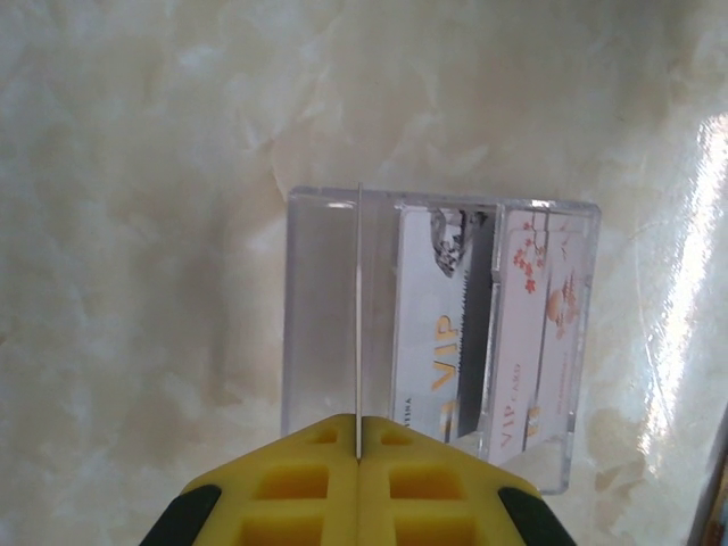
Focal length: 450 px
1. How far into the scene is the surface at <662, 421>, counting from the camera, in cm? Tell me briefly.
In camera coordinates, the surface at <662, 421> has a depth of 19.5 centimeters.
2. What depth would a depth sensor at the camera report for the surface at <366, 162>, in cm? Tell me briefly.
The surface at <366, 162> appears at a camera distance of 19.6 centimeters.
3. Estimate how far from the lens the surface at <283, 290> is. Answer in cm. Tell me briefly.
The surface at <283, 290> lies at roughly 20.7 centimeters from the camera.
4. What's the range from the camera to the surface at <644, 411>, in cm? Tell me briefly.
The estimated depth of the surface at <644, 411> from the camera is 19.6 centimeters.
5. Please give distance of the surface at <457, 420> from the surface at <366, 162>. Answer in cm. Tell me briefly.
Measured point to point, the surface at <457, 420> and the surface at <366, 162> are 11.3 centimeters apart.
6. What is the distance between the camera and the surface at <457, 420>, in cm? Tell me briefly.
The depth of the surface at <457, 420> is 16.9 centimeters.
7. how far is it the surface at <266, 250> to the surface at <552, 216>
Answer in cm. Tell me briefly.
From the surface at <266, 250> to the surface at <552, 216> it is 12.1 centimeters.
